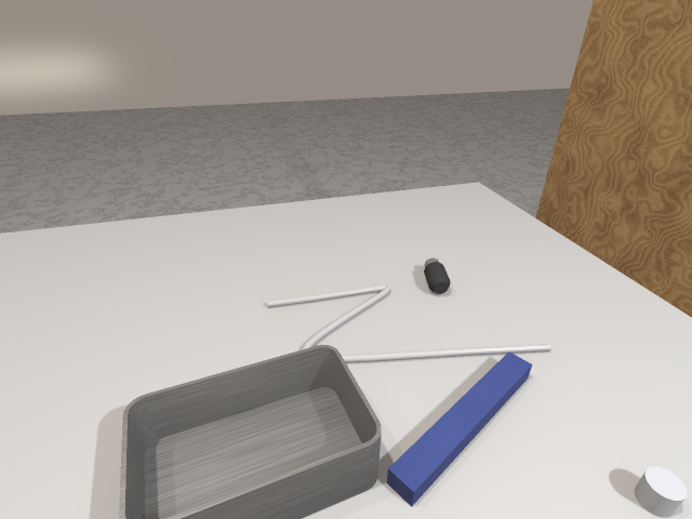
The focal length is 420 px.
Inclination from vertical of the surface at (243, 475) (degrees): 90
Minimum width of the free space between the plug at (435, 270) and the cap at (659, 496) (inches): 7
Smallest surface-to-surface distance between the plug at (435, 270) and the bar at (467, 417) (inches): 4
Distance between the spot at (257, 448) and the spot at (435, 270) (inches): 9
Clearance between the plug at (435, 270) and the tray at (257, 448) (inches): 6
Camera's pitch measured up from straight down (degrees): 59
